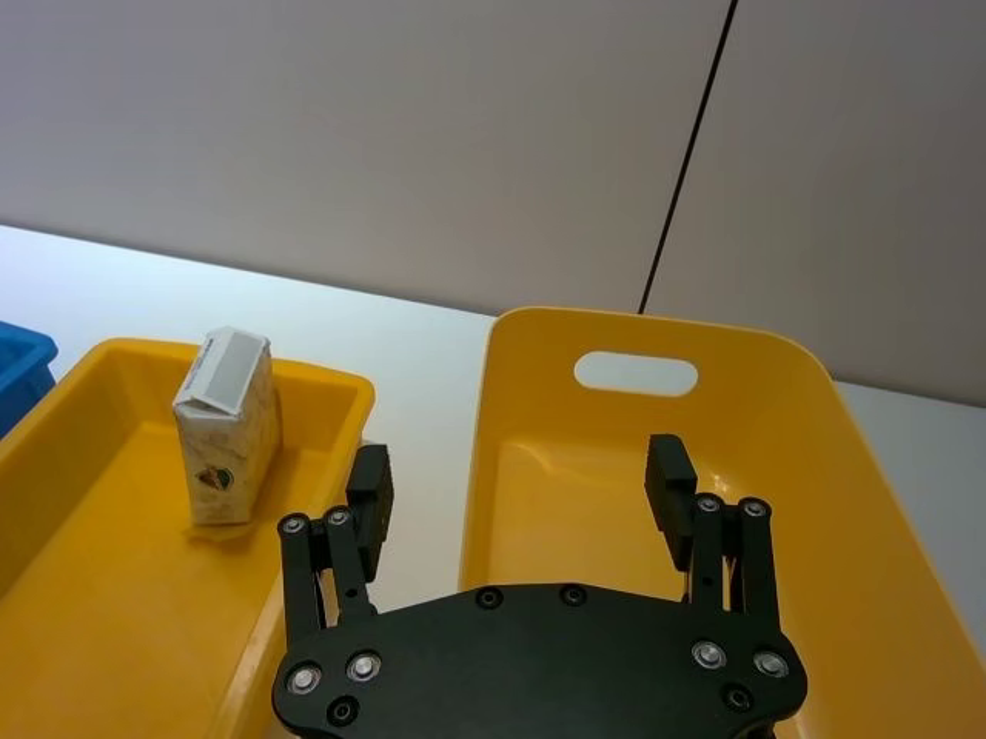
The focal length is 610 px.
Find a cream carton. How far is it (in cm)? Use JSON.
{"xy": [227, 414], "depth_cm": 30.2}
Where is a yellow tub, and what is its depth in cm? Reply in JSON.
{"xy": [142, 630], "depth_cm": 31.7}
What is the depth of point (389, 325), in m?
0.528
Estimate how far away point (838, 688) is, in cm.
30.7
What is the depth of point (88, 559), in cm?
34.1
